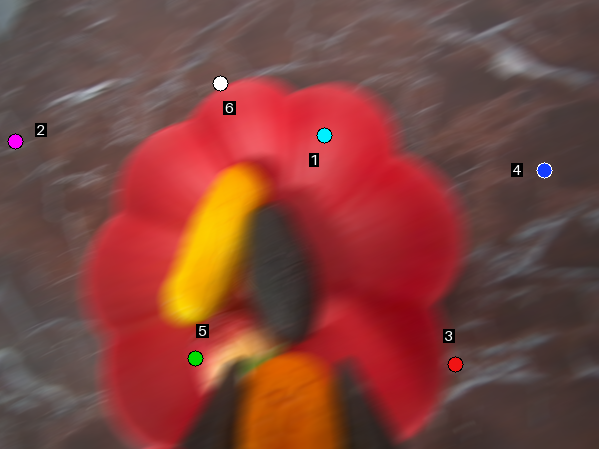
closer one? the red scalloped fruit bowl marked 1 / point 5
point 5
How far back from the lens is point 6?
27.1 cm
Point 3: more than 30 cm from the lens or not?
no
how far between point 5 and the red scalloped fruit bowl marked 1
17.7 cm
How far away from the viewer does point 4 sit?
19.7 cm
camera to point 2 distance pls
30.9 cm
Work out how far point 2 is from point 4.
56.4 cm
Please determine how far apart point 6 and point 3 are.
31.5 cm
